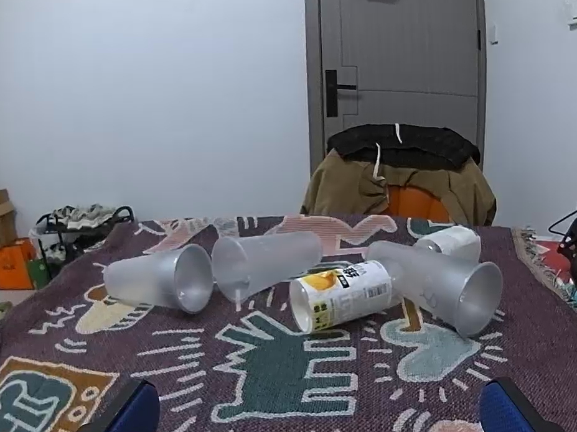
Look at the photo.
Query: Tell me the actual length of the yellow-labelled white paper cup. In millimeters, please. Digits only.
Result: 120
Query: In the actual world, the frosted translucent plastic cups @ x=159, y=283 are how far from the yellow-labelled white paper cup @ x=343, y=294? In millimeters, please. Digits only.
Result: 226
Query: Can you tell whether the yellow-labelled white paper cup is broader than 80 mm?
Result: Nope.
